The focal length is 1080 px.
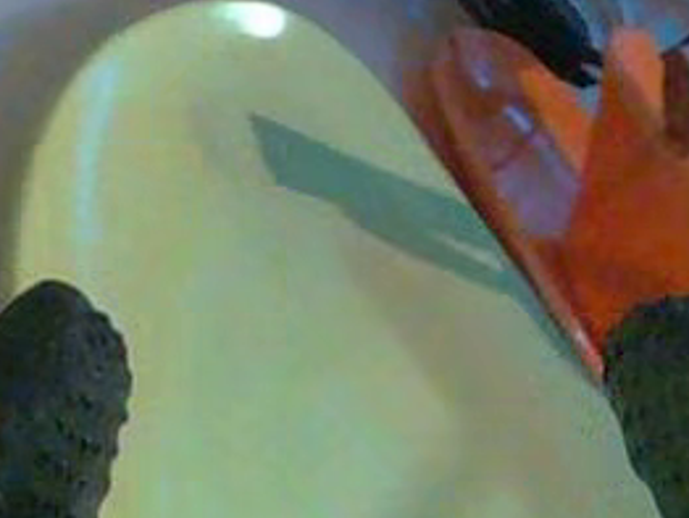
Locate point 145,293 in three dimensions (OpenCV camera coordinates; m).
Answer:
(-0.033, 0.006, 0.174)

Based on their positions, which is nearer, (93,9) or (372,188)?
(93,9)

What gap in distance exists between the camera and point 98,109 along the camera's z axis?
180 mm

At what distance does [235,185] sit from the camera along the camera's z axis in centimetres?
21.7

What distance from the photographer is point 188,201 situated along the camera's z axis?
19.9cm

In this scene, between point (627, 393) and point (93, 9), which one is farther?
point (93, 9)

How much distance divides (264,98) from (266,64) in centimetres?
1.0

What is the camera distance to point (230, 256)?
20.4 centimetres

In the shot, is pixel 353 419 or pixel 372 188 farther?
pixel 372 188

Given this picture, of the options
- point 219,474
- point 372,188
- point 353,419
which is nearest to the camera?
point 219,474

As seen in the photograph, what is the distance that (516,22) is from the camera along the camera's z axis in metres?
0.504

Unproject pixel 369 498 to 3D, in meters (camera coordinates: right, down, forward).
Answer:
(0.004, 0.046, 0.203)

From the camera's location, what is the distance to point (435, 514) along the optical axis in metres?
0.220

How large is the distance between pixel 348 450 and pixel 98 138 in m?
0.076

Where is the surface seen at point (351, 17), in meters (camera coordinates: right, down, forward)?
(0.001, -0.078, 0.350)

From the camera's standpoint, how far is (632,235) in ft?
1.072

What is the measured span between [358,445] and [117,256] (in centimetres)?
6.7

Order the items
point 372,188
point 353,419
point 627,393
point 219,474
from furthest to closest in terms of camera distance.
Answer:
point 372,188 > point 353,419 > point 219,474 > point 627,393

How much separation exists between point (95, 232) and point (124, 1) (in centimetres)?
8.6

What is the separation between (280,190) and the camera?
0.762ft

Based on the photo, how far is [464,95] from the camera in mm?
361

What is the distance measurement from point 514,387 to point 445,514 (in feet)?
0.211

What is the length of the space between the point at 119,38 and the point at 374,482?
97 mm
